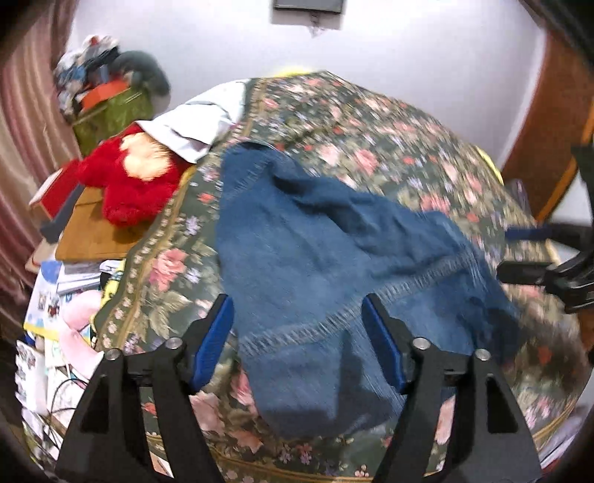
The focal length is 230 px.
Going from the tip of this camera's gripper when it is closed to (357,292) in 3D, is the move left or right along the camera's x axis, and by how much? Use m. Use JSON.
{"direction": "right", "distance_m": 0.047}

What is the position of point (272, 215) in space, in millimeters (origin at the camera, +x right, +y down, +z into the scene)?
(-23, -21, 203)

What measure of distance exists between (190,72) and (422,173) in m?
1.51

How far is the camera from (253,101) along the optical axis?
0.55 meters

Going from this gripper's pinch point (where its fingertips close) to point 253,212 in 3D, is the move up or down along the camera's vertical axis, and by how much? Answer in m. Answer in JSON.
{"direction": "up", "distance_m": 0.060}

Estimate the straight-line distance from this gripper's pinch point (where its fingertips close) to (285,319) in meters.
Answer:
0.04

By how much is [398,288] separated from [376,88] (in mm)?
1586

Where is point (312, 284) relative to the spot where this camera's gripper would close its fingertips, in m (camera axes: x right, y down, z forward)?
(0.011, 0.000, 0.045)

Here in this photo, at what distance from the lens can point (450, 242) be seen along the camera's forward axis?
0.20 meters

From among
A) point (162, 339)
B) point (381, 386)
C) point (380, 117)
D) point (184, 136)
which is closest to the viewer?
point (381, 386)

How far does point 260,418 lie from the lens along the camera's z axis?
0.540 ft

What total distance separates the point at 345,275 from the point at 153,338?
187 millimetres

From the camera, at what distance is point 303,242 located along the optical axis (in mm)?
197

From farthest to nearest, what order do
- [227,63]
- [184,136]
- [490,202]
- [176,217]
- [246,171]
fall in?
[227,63] > [184,136] > [490,202] > [176,217] > [246,171]

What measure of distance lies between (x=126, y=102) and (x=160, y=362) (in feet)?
4.93

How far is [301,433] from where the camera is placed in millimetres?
117

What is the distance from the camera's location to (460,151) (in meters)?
0.48

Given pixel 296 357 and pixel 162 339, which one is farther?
pixel 162 339

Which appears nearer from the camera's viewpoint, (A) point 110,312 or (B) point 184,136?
(A) point 110,312

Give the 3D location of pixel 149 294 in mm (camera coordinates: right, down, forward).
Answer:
(-153, 56, 195)

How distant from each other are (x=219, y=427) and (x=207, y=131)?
0.54 metres

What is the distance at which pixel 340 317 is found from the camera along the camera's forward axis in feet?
0.52

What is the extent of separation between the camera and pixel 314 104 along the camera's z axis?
1.780 ft

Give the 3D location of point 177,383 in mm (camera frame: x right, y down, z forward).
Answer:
(-36, 43, 51)

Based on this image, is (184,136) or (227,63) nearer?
(184,136)

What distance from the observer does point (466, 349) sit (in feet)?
0.44

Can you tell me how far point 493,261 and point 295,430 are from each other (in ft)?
1.11
